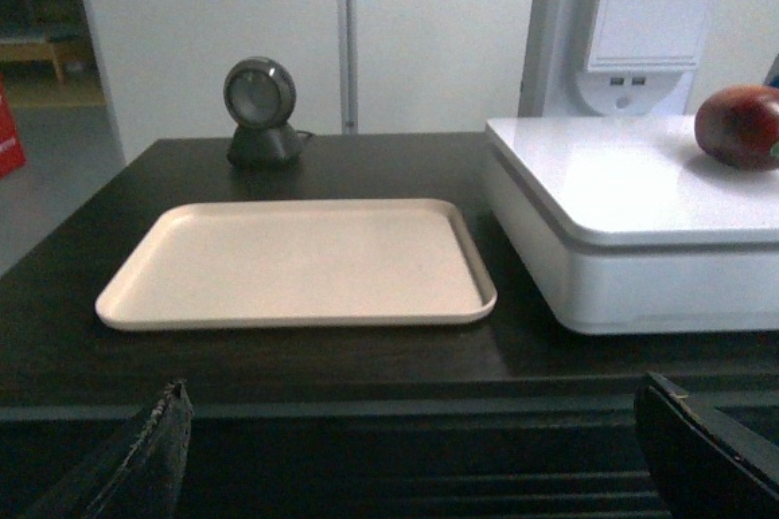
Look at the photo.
Compared with the jaws, the mango is off to the right.
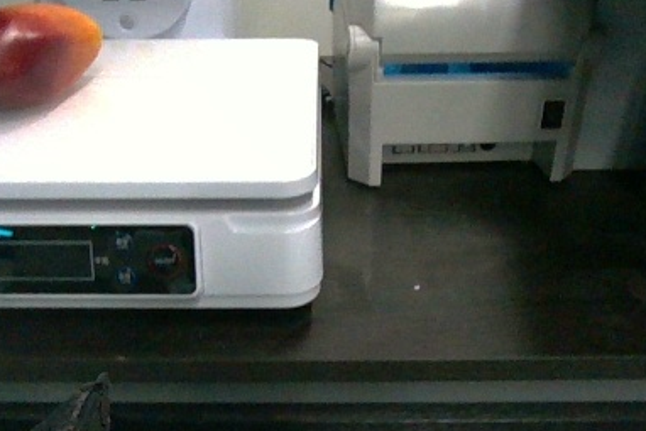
Compared with the jaws, the mango is off to the left.
